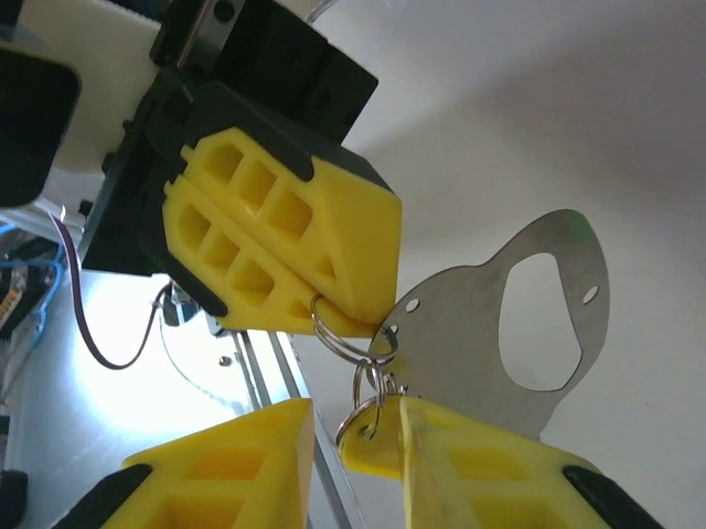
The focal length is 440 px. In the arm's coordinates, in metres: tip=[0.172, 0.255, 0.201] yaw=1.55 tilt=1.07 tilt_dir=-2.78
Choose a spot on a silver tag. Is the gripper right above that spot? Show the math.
Silver tag: pixel (447, 319)
Where the gripper would land: (392, 427)
Offset right in the picture ≈ 0.012 m
Offset up in the picture ≈ 0.029 m
Picture right, in the arm's axes = (cos(yaw), sin(yaw)) = (cos(1.55), sin(1.55)) = (0.021, 1.000)
Picture up, in the arm's axes = (-sin(yaw), cos(yaw)) = (-1.000, 0.021)
Move = offset right · picture right + offset up · picture up = 0.012 · (0.021, 1.000) + 0.029 · (-1.000, 0.021) = (-0.029, 0.013) m
Target = tip + move = (0.172, 0.255) + (-0.029, 0.013) = (0.143, 0.268) m
Length of the move = √((-0.029)² + 0.013²) = 0.032 m
Lined up (within 0.02 m)? 0.032 ≥ 0.02, so no
